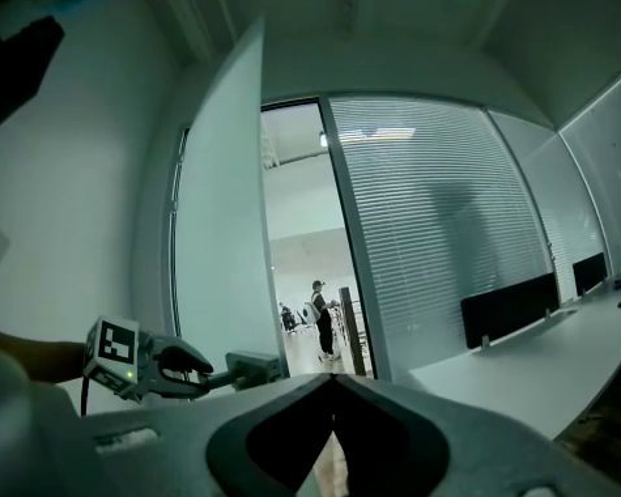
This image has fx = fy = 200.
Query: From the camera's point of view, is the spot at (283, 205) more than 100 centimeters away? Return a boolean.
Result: True
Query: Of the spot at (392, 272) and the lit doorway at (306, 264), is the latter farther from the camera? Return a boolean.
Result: True
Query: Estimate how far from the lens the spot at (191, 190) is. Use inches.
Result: About 39.6 inches.
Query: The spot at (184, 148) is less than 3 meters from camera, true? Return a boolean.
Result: True
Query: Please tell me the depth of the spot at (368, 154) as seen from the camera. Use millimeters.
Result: It's 970 millimeters away.
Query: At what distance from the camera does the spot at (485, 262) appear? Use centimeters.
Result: The spot at (485, 262) sits about 77.4 centimeters away.
